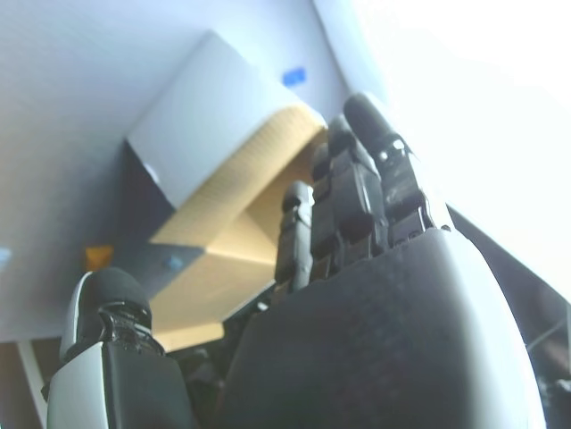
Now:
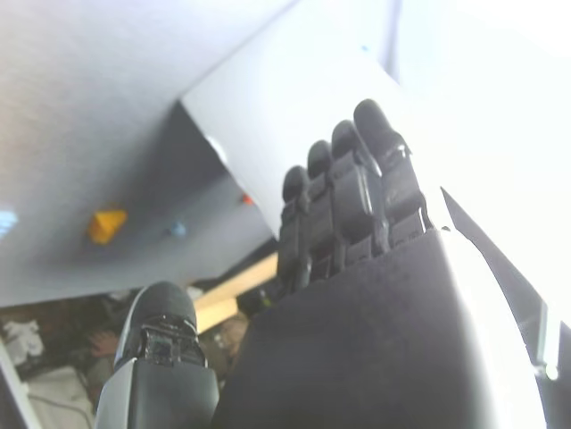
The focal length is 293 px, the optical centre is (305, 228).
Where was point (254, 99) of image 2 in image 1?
[178, 127]
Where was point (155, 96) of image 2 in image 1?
[105, 140]
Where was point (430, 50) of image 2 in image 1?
[364, 62]
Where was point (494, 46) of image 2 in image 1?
[409, 42]
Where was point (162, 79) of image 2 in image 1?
[107, 125]
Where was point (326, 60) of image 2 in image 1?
[231, 83]
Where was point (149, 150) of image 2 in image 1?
[116, 187]
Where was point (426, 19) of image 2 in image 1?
[348, 35]
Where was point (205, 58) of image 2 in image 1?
[140, 103]
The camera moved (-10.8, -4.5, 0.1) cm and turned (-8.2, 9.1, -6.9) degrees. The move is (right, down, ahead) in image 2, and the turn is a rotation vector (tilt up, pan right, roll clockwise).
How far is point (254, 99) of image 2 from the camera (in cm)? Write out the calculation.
Same point in image 1: (178, 127)
Lens distortion: small
Without the rotation = (178, 127) rotated by (8.2, -9.1, 6.9) degrees = (125, 45)
Parallax in x = 125 − 254 = -129 px
Pixels from centre = 125 − 305 = -180 px
Depth = (focal length × move right − pixels from centre × move ahead) ÷ parallax = (293 × (-10.8) − (-180) × 0.1) ÷ (-129) = (-3164.4 − (-18)) ÷ (-129) = -3146.4 ÷ (-129) = 24.4 cm
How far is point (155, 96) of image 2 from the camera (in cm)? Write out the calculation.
Same point in image 1: (105, 140)
Lens distortion: small
Without the rotation = (105, 140) rotated by (8.2, -9.1, 6.9) degrees = (28, 43)
Parallax in x = 28 − 155 = -127 px
Pixels from centre = 28 − 305 = -277 px
Depth = (focal length × move right − pixels from centre × move ahead) ÷ parallax = (293 × (-10.8) − (-277) × 0.1) ÷ (-127) = (-3164.4 − (-27.7)) ÷ (-127) = -3136.7 ÷ (-127) = 24.7 cm
